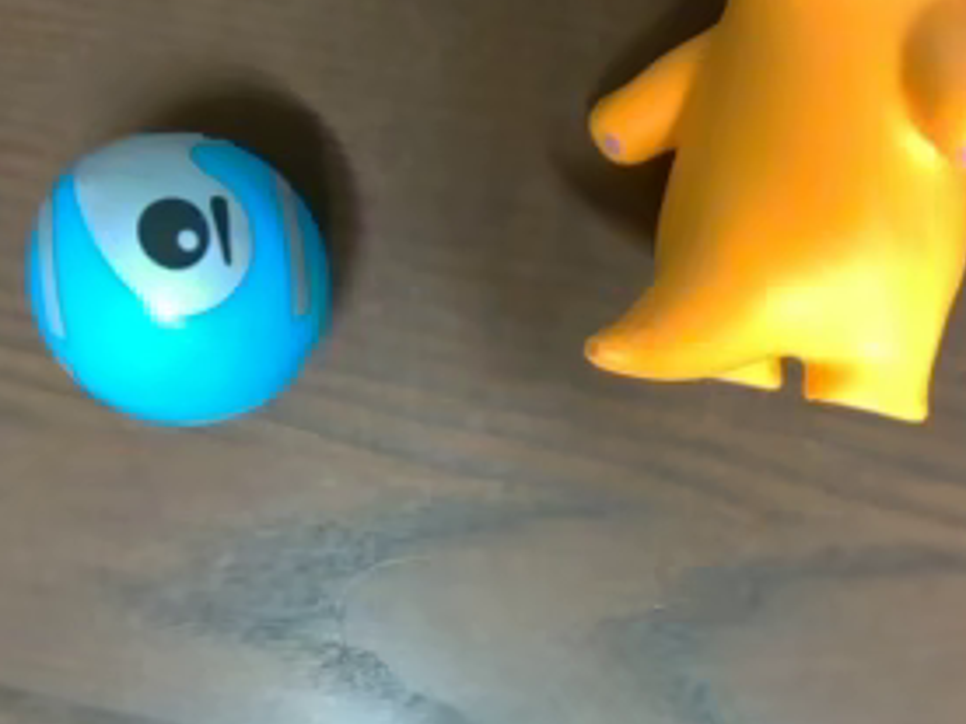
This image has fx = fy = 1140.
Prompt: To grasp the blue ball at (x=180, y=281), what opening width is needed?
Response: I'd say 0.056 m.

